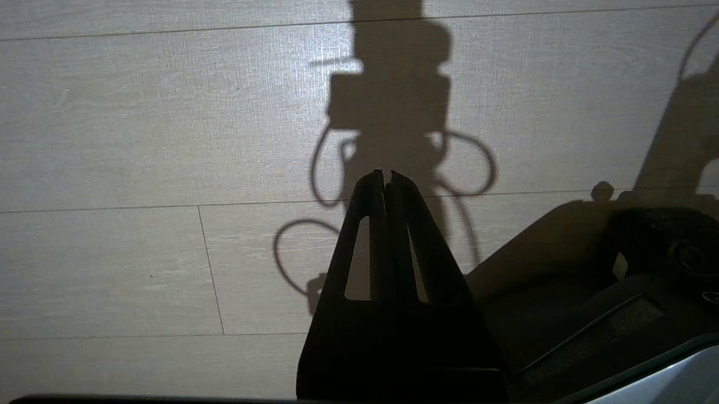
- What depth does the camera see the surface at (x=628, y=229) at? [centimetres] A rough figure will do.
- 44 cm
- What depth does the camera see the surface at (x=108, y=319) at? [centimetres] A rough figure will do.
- 54 cm
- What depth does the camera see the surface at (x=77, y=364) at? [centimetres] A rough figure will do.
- 57 cm
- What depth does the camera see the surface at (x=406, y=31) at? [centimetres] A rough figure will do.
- 41 cm
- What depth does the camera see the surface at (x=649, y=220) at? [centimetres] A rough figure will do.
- 42 cm
